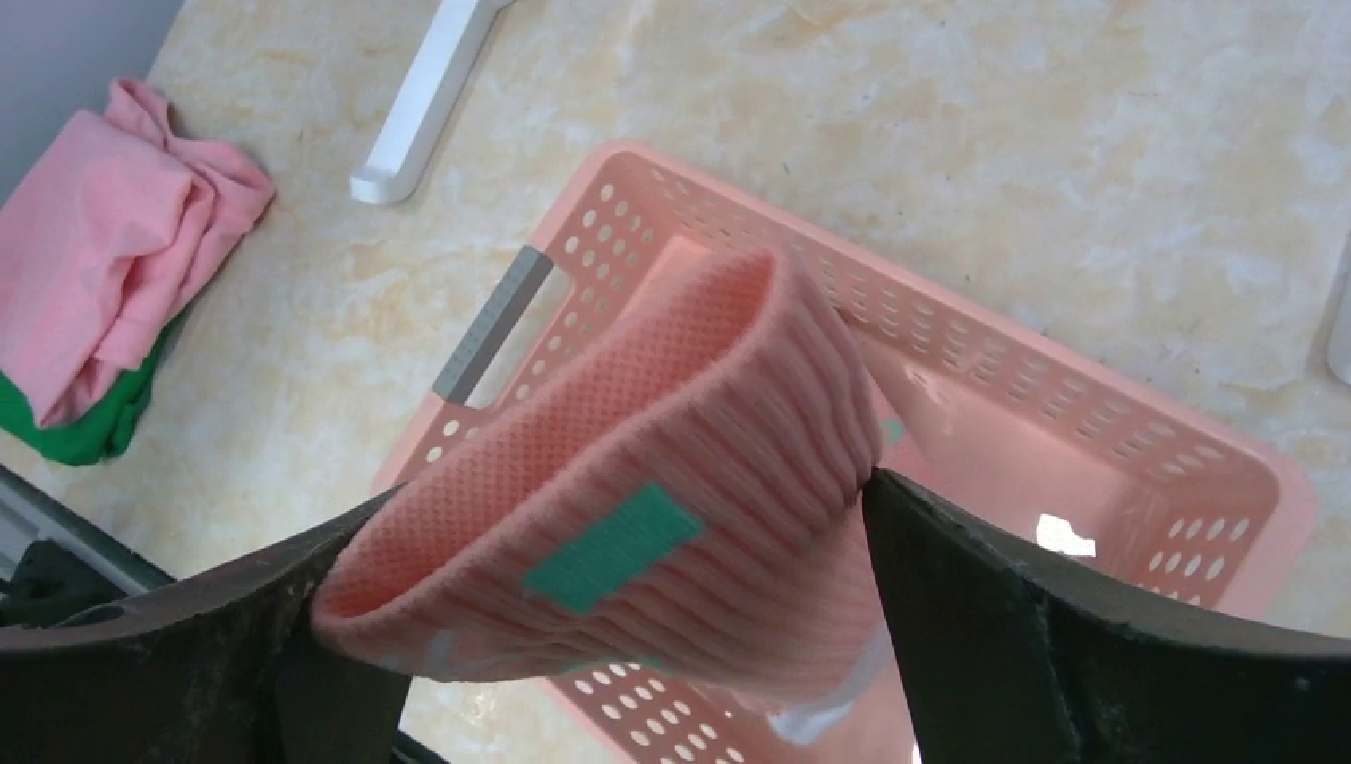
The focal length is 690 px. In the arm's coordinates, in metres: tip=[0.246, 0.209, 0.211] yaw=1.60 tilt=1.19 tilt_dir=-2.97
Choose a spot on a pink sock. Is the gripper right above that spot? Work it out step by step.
Pink sock: pixel (634, 529)
Spot straight below the gripper: (657, 481)
Error right in the image ≈ 0.014 m, ignoring height (the point only appears left of the landing spot because of the viewpoint)
Error up in the image ≈ -0.014 m
Image right, in the arm's axes = (cos(yaw), sin(yaw)) = (cos(1.60), sin(1.60)) = (-0.029, 1.000)
Image up, in the arm's axes = (-sin(yaw), cos(yaw)) = (-1.000, -0.029)
Move = error right × image right + error up × image up = 0.014 × (-0.029, 1.000) + (-0.014) × (-1.000, -0.029) = (0.014, 0.014) m
Goal = tip + move = (0.246, 0.209) + (0.014, 0.014) = (0.260, 0.223) m
Length of the move = √(0.014² + 0.014²) = 0.01980 m
Lined up (within 0.02 m)? 0.01980 < 0.02, so yes
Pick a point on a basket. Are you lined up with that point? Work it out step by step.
Basket: pixel (1053, 441)
Spot straight below the gripper: (657, 481)
Error right in the image ≈ 0.114 m
Error up in the image ≈ 0.041 m
Image right, in the arm's axes = (cos(yaw), sin(yaw)) = (cos(1.60), sin(1.60)) = (-0.029, 1.000)
Image up, in the arm's axes = (-sin(yaw), cos(yaw)) = (-1.000, -0.029)
Move = error right × image right + error up × image up = 0.114 × (-0.029, 1.000) + 0.041 × (-1.000, -0.029) = (-0.044, 0.113) m
Goal = tip + move = (0.246, 0.209) + (-0.044, 0.113) = (0.202, 0.322) m
Length of the move = √((-0.044)² + 0.113²) = 0.121 m
Lined up (within 0.02 m)? 0.121 ≥ 0.02, so no
